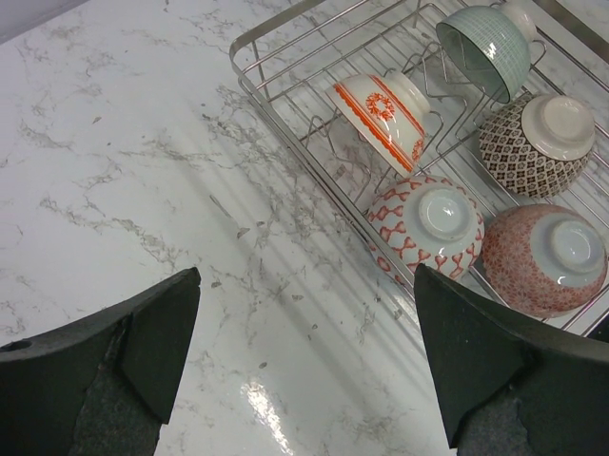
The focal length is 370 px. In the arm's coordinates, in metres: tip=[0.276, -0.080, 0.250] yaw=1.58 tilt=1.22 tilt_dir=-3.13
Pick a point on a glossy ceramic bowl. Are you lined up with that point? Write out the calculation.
Glossy ceramic bowl: at (425, 216)
Where the gripper would land if it went straight down: (311, 327)
Error right in the picture ≈ 0.101 m
Error up in the picture ≈ 0.087 m
Picture right, in the arm's axes = (cos(yaw), sin(yaw)) = (cos(1.58), sin(1.58)) = (-0.009, 1.000)
Picture up, in the arm's axes = (-sin(yaw), cos(yaw)) = (-1.000, -0.009)
Move = error right · picture right + error up · picture up = 0.101 · (-0.009, 1.000) + 0.087 · (-1.000, -0.009) = (-0.088, 0.100) m
Goal = tip + move = (0.276, -0.080) + (-0.088, 0.100) = (0.188, 0.020) m
Distance to move = √((-0.088)² + 0.100²) = 0.133 m
Lined up (within 0.02 m)? 0.133 ≥ 0.02, so no
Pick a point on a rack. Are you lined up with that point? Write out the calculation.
Rack: at (314, 45)
Where the gripper would land if it went straight down: (311, 327)
Error right in the picture ≈ 0.005 m
Error up in the picture ≈ 0.357 m
Picture right, in the arm's axes = (cos(yaw), sin(yaw)) = (cos(1.58), sin(1.58)) = (-0.009, 1.000)
Picture up, in the arm's axes = (-sin(yaw), cos(yaw)) = (-1.000, -0.009)
Move = error right · picture right + error up · picture up = 0.005 · (-0.009, 1.000) + 0.357 · (-1.000, -0.009) = (-0.357, 0.002) m
Goal = tip + move = (0.276, -0.080) + (-0.357, 0.002) = (-0.081, -0.078) m
Distance to move = √((-0.357)² + 0.002²) = 0.357 m
Lined up (within 0.02 m)? 0.357 ≥ 0.02, so no
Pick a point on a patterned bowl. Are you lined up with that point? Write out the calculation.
Patterned bowl: at (538, 140)
Where the gripper would land if it went straight down: (311, 327)
Error right in the picture ≈ 0.222 m
Error up in the picture ≈ 0.169 m
Picture right, in the arm's axes = (cos(yaw), sin(yaw)) = (cos(1.58), sin(1.58)) = (-0.009, 1.000)
Picture up, in the arm's axes = (-sin(yaw), cos(yaw)) = (-1.000, -0.009)
Move = error right · picture right + error up · picture up = 0.222 · (-0.009, 1.000) + 0.169 · (-1.000, -0.009) = (-0.171, 0.220) m
Goal = tip + move = (0.276, -0.080) + (-0.171, 0.220) = (0.105, 0.140) m
Distance to move = √((-0.171)² + 0.220²) = 0.279 m
Lined up (within 0.02 m)? 0.279 ≥ 0.02, so no
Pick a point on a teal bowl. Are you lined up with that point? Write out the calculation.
Teal bowl: at (493, 56)
Where the gripper would land if it went straight down: (311, 327)
Error right in the picture ≈ 0.169 m
Error up in the picture ≈ 0.231 m
Picture right, in the arm's axes = (cos(yaw), sin(yaw)) = (cos(1.58), sin(1.58)) = (-0.009, 1.000)
Picture up, in the arm's axes = (-sin(yaw), cos(yaw)) = (-1.000, -0.009)
Move = error right · picture right + error up · picture up = 0.169 · (-0.009, 1.000) + 0.231 · (-1.000, -0.009) = (-0.233, 0.167) m
Goal = tip + move = (0.276, -0.080) + (-0.233, 0.167) = (0.043, 0.087) m
Distance to move = √((-0.233)² + 0.167²) = 0.287 m
Lined up (within 0.02 m)? 0.287 ≥ 0.02, so no
